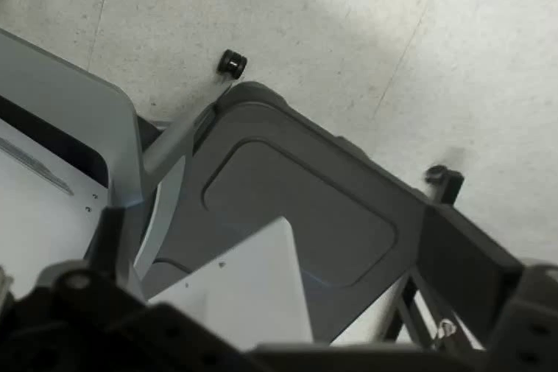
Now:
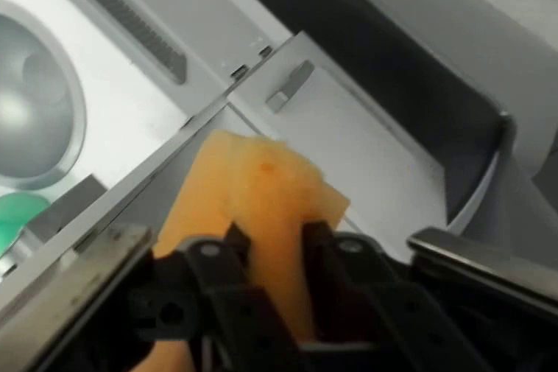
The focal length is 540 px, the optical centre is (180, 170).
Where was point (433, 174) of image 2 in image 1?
[96, 201]
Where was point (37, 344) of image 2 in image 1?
on the gripper
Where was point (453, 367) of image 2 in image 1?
on the gripper
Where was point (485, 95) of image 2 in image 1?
[67, 134]
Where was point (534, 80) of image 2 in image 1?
[103, 114]
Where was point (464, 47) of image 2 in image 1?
[34, 93]
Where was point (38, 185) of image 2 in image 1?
out of view
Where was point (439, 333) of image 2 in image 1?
on the gripper
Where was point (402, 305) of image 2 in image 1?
on the gripper
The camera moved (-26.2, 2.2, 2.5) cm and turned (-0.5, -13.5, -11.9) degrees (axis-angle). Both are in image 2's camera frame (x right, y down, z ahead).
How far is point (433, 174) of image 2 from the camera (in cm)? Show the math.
Same point in image 1: (96, 201)
Lens distortion: small
Without the rotation = (96, 201) rotated by (0.5, 13.5, 11.9) degrees = (219, 191)
Shift in x = 219 - 433 = -214 px
Pixels from centre = 219 - 180 = 39 px
Depth = (focal length · move right - pixels from centre · move ahead) / shift = (540 · (-26.2) - 39 · 2.5) / (-214) = (-14148 - 97.5) / (-214) = -14245.5 / (-214) = 66.6 cm
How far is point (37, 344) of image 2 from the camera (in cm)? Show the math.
Same point in image 1: it moves with the camera, so can't triangulate
Depth by eye ≈ 9.2 cm
